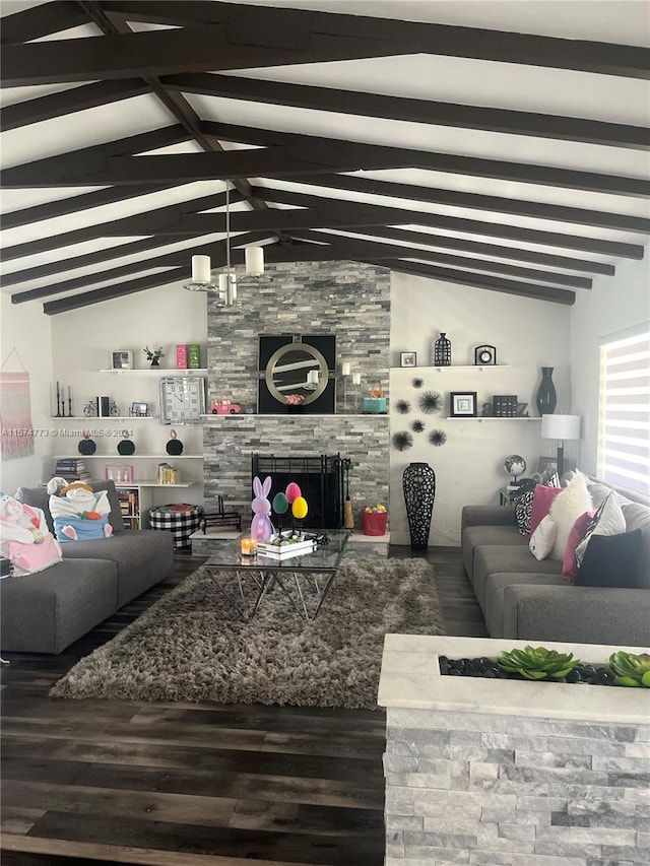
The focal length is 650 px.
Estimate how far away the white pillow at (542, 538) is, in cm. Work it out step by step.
Opposite edges: (550, 516), (536, 559)
Physical span ≈ 30.6 cm
Span in the image = √((550 − 536)² + (559 − 516)²) = 45 px
Depth = focal length × physical span / span in the image = 650 × 30.6 / 45 = 442.0 cm
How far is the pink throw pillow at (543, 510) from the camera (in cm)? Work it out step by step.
Opposite edges: (554, 487), (529, 536)
Physical span ≈ 40.6 cm
Span in the image = √((554 − 529)² + (536 − 487)²) = 55 px
Depth = focal length × physical span / span in the image = 650 × 40.6 / 55 = 479.8 cm
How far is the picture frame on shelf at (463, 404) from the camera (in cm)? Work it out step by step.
Opposite edges: (449, 405), (477, 405)
Physical span ≈ 29.6 cm
Span in the image = 477 − 449 = 28 px
Depth = focal length × physical span / span in the image = 650 × 29.6 / 28 = 687.1 cm
